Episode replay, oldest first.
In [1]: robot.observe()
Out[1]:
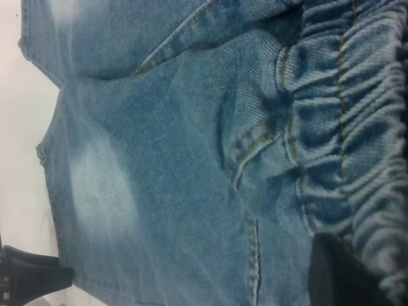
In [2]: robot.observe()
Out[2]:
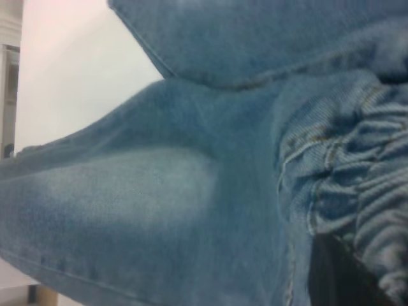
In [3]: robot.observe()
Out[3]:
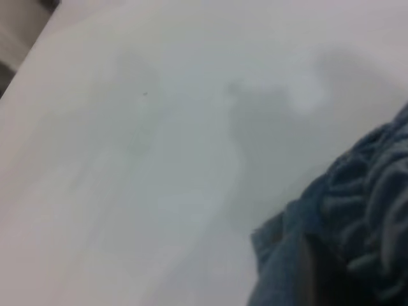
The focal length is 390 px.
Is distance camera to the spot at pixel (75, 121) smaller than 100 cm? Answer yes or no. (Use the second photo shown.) Yes
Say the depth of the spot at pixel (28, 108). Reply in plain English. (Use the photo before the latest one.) Depth: 75.2 cm.
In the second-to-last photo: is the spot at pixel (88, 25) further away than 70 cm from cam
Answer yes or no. No
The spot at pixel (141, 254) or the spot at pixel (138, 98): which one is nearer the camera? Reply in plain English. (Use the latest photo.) The spot at pixel (141, 254) is closer to the camera.
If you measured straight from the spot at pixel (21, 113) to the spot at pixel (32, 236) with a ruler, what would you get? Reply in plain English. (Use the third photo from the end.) Approximately 18.5 cm.
